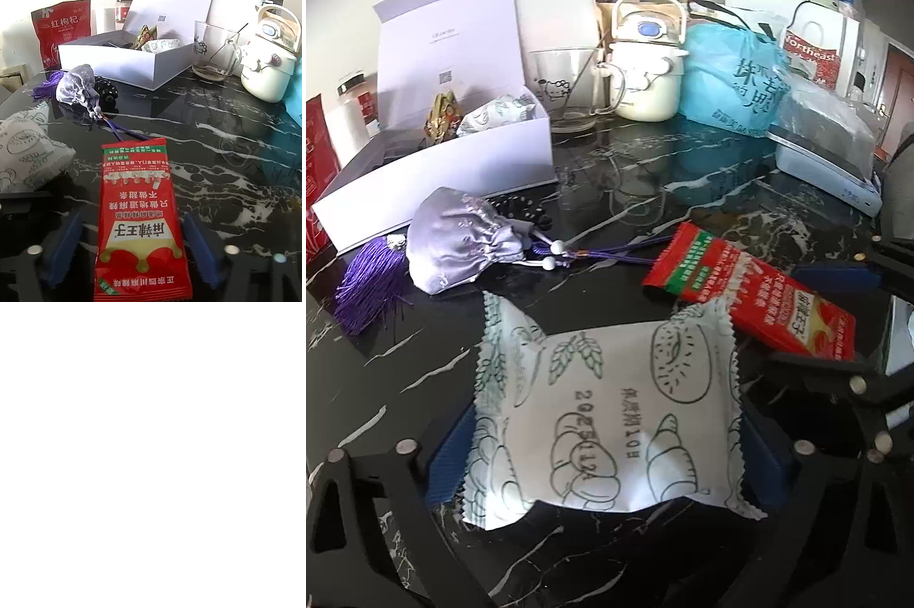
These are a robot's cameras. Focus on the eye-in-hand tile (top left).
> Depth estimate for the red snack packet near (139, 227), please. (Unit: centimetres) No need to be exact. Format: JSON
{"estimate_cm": 11}
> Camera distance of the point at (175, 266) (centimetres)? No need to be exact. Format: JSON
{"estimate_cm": 9}
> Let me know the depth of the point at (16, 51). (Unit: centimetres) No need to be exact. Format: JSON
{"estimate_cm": 64}
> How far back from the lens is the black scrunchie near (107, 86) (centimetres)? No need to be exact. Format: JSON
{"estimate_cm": 21}
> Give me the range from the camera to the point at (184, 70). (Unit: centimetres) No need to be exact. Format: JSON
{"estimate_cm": 34}
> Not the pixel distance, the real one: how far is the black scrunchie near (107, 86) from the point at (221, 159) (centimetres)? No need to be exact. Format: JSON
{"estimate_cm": 16}
